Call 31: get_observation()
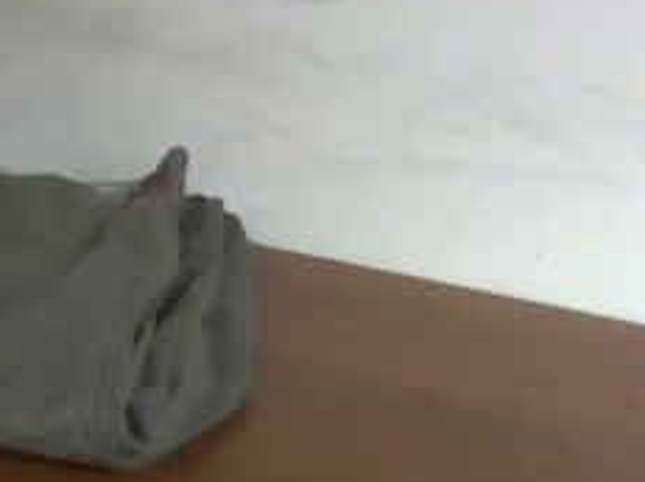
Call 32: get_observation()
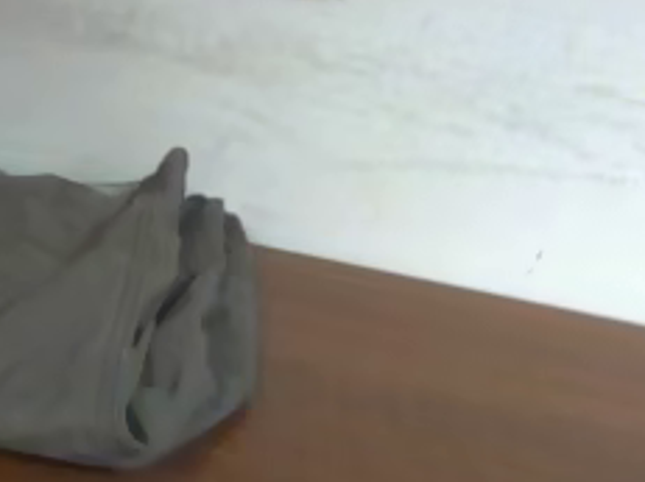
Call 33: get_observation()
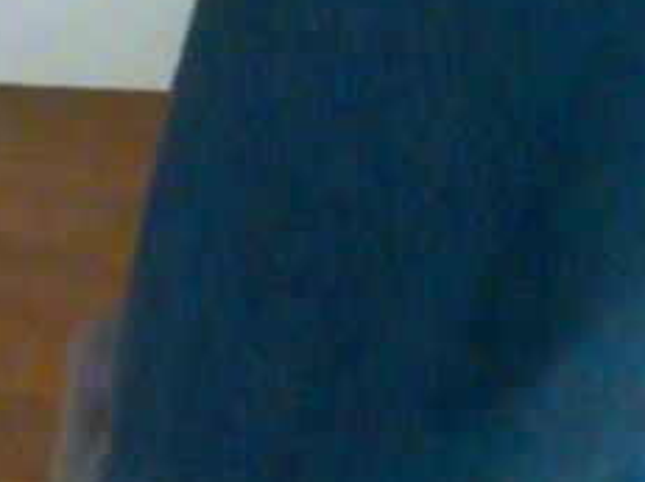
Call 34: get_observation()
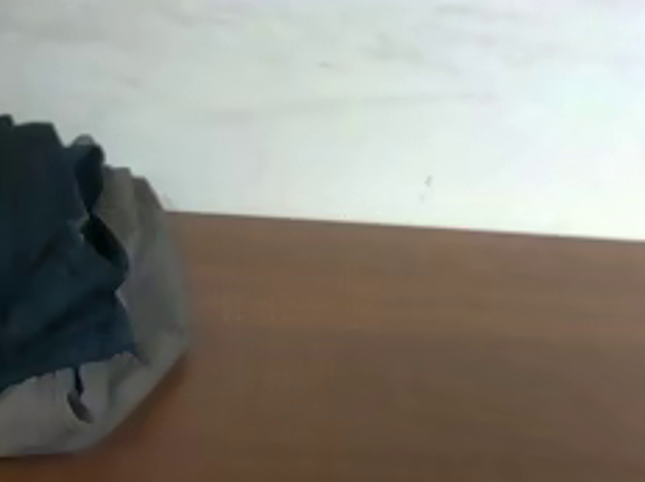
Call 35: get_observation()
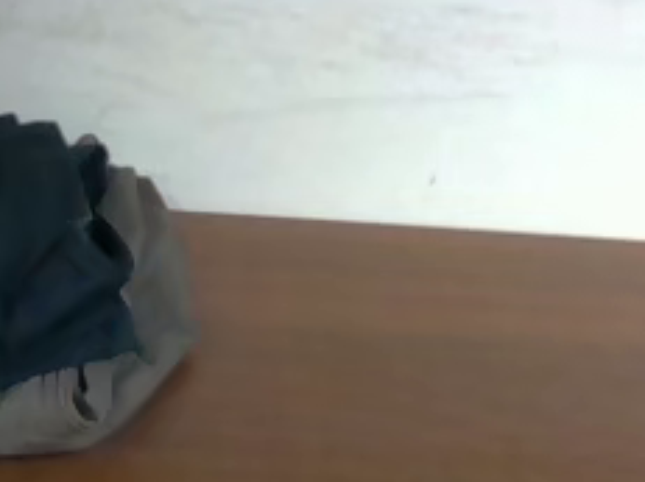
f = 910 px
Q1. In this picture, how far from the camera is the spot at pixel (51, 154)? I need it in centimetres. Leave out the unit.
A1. 51.0

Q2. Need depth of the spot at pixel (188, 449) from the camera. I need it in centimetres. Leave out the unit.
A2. 39.1

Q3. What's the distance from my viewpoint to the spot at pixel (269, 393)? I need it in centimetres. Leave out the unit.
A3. 44.1

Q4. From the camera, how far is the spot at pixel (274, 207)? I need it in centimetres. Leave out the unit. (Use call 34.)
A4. 63.6

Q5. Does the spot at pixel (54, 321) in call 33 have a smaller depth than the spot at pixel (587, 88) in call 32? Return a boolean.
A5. true

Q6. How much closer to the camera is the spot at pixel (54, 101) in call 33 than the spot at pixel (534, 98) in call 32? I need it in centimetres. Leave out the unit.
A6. 15.0

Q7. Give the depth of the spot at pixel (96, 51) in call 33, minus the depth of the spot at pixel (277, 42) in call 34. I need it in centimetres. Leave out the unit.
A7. -17.9

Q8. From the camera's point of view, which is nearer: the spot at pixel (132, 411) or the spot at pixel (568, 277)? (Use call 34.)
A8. spot at pixel (132, 411)

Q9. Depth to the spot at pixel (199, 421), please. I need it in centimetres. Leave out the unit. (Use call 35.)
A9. 41.2

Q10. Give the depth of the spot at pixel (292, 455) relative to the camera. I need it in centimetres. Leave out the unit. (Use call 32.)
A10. 42.4

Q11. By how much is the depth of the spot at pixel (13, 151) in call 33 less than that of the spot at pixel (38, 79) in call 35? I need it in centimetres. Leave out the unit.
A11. 14.3

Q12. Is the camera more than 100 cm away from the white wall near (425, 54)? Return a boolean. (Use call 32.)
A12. false

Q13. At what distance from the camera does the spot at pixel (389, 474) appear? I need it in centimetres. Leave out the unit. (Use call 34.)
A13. 39.5

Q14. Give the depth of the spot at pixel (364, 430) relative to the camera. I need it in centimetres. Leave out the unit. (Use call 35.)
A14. 42.2

